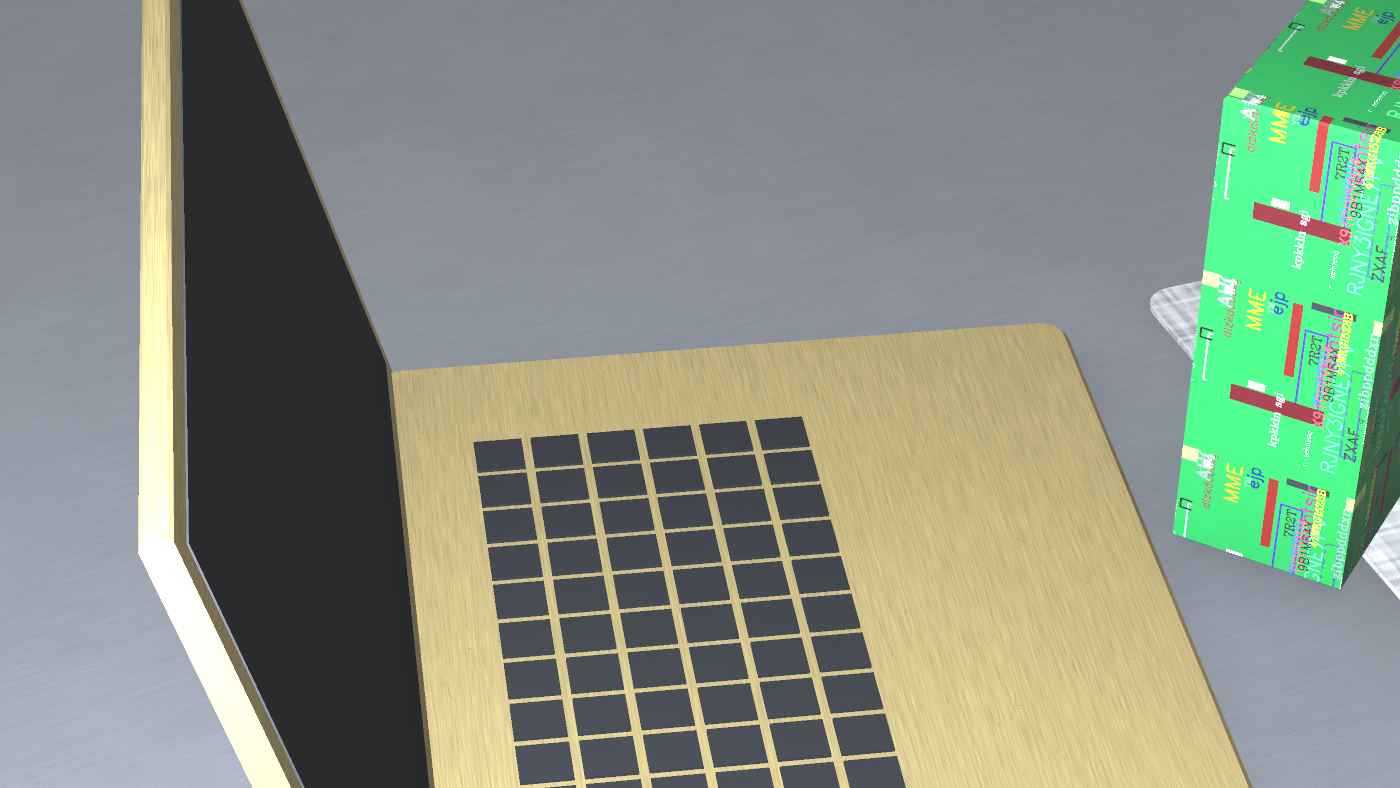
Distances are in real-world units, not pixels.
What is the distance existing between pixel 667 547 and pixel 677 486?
31 millimetres

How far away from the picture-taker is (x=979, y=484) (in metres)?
1.044

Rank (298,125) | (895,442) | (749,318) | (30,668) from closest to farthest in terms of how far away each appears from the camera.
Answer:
1. (30,668)
2. (895,442)
3. (749,318)
4. (298,125)

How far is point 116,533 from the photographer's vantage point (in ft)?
3.412

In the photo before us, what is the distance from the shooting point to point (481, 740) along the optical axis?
941 millimetres

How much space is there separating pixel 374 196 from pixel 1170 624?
37.9cm

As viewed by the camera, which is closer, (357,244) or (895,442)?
(895,442)

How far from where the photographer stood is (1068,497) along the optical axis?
3.409 ft

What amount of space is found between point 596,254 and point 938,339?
5.58 inches

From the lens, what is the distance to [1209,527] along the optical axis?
1.030m

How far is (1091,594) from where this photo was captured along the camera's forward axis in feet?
3.276

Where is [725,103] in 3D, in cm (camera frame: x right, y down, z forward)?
(1.0, -11.6, 126.7)

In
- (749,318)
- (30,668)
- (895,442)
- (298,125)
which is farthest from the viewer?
(298,125)

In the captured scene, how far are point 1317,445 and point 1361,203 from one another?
9.0 centimetres

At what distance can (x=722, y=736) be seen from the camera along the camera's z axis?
942 mm

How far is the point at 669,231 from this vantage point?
46.86 inches

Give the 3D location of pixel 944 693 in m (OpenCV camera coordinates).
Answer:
(0.074, 0.090, 0.960)

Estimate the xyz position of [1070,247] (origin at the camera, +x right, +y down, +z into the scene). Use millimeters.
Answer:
(138, -54, 1183)

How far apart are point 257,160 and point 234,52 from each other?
0.128 feet

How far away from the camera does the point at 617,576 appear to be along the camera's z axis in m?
1.003

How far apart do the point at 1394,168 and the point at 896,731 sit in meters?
0.221

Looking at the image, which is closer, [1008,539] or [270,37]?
[1008,539]
